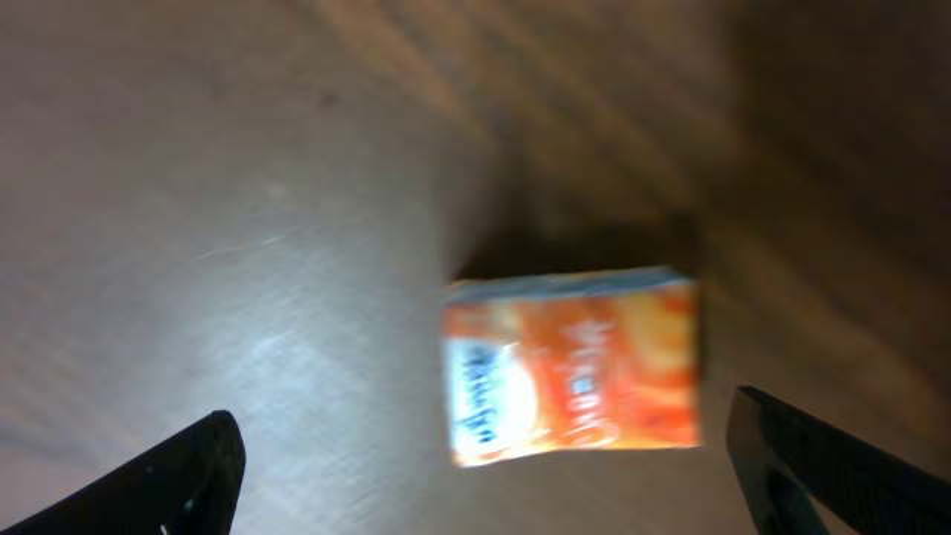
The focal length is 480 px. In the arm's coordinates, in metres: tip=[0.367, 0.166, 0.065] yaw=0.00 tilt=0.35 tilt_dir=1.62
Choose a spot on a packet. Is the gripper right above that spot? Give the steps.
Packet: pixel (569, 363)
Where the gripper would land: (474, 375)
Offset right in the image ≈ 0.027 m
Offset up in the image ≈ 0.005 m
Image right, in the arm's axes = (cos(yaw), sin(yaw)) = (cos(0.00), sin(0.00)) = (1.000, 0.000)
Image up, in the arm's axes = (-sin(yaw), cos(yaw)) = (0.000, 1.000)
Move = offset right · image right + offset up · image up = 0.027 · (1.000, 0.000) + 0.005 · (0.000, 1.000) = (0.027, 0.005) m
Goal = tip + move = (0.367, 0.166) + (0.027, 0.005) = (0.394, 0.171) m
Length of the move = √(0.027² + 0.005²) = 0.027 m
Lined up (within 0.02 m)? 0.027 ≥ 0.02, so no
